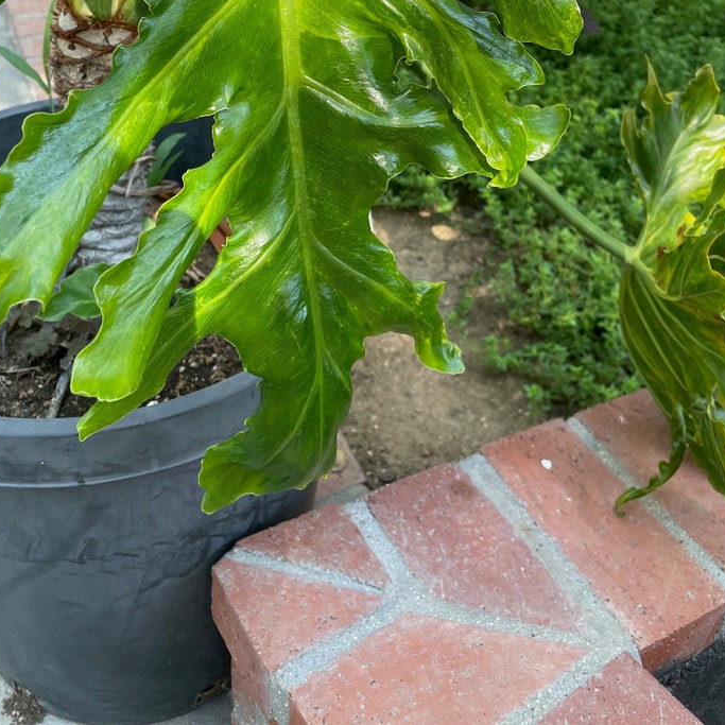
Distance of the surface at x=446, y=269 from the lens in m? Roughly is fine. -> Approximately 1.43 m.
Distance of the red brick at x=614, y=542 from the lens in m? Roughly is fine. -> Approximately 1.01 m.
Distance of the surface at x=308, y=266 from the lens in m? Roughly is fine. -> Approximately 0.85 m.
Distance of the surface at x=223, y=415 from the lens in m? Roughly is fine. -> Approximately 0.94 m.
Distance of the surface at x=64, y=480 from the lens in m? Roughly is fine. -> Approximately 0.92 m.
